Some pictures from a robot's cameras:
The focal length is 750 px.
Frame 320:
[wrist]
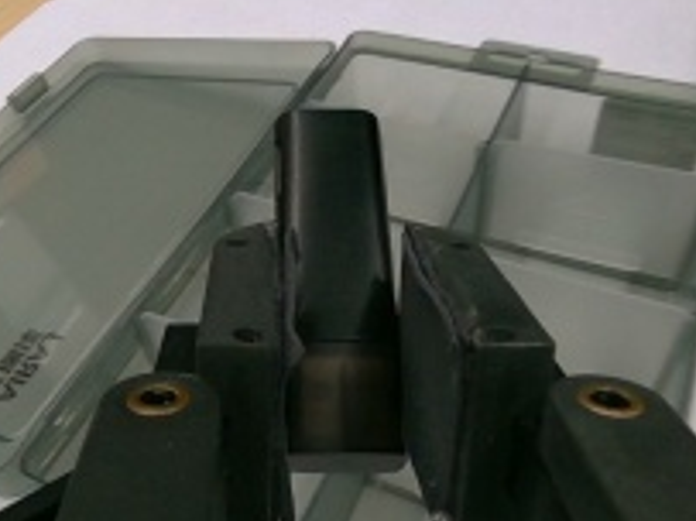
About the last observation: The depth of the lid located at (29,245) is 10 in.
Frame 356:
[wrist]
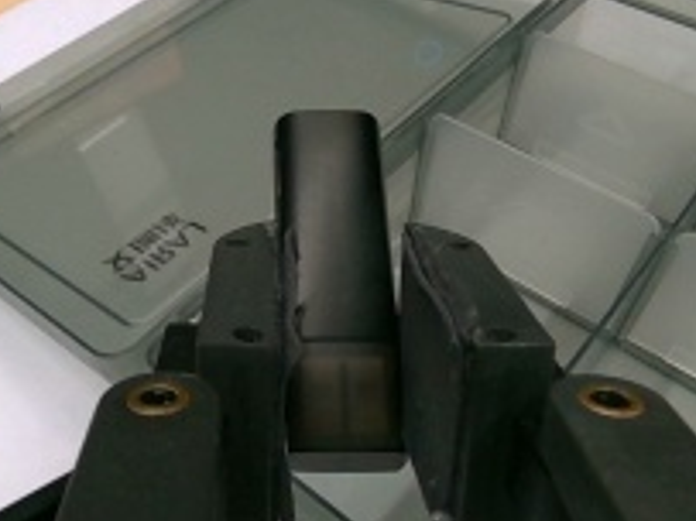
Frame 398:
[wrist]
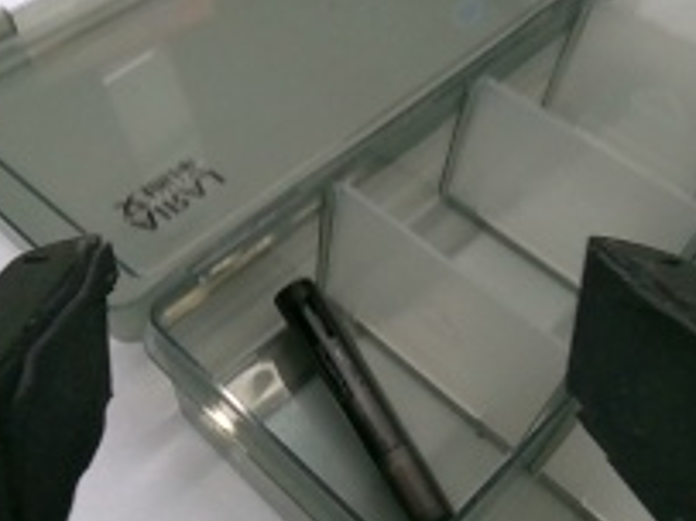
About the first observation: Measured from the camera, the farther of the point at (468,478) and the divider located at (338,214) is the divider located at (338,214).
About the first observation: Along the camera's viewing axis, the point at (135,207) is 11 in out.
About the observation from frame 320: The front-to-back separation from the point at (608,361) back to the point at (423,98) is 3 in.
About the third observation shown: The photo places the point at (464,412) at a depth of 7 in.
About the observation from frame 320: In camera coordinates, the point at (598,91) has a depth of 10 in.
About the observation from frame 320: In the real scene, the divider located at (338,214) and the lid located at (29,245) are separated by 8 in, point to point.
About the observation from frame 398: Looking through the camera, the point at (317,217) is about 7 in away.
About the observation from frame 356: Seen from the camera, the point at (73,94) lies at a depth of 10 in.
